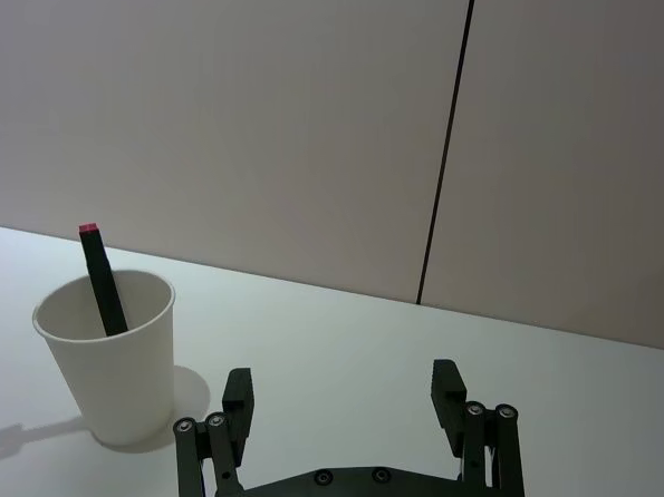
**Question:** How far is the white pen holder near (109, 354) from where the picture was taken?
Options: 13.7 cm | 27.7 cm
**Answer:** 27.7 cm

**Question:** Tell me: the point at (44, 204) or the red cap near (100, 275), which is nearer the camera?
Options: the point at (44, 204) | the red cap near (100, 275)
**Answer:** the red cap near (100, 275)

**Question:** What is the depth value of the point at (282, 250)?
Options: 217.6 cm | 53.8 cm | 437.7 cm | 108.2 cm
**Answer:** 53.8 cm

